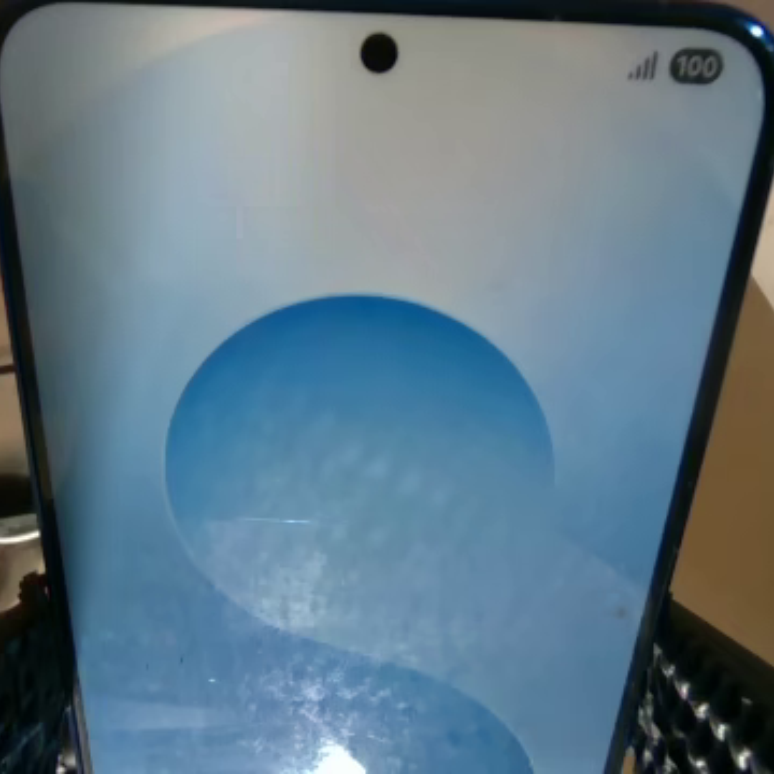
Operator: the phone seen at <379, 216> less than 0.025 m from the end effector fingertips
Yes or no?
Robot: No
